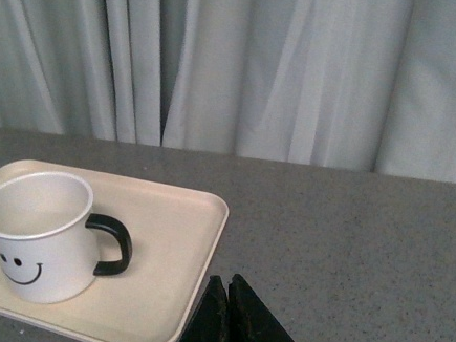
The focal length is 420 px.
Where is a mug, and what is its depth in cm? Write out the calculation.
Pixel: (38, 220)
Opposite edges: (26, 174), (84, 289)
Apparent size = √((84 − 26)² + (289 − 174)²) = 129 px
Real size ≈ 11.6 cm
Depth = focal length × real size / apparent size = 420 × 11.6 / 129 = 37.8 cm
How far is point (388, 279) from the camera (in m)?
0.397
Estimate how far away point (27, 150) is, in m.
0.614
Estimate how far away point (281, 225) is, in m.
0.467
